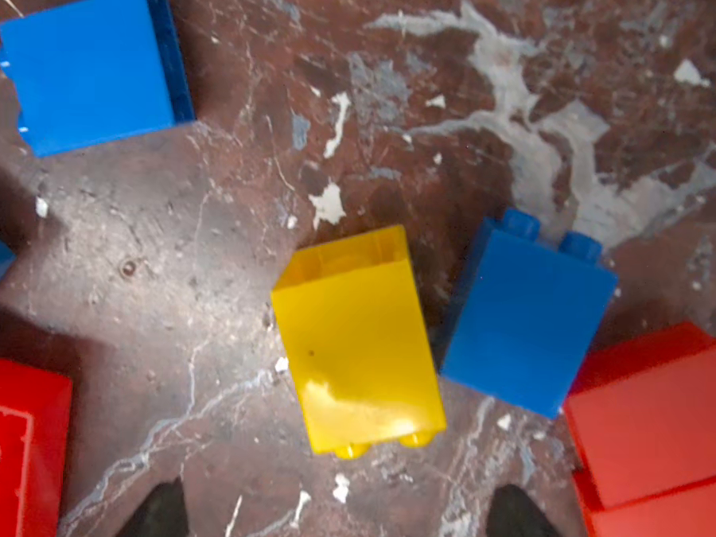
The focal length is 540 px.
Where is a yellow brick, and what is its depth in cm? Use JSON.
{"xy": [346, 294], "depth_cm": 11.8}
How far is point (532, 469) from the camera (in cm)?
15.5
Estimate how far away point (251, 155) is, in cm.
14.6
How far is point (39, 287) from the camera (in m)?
0.160
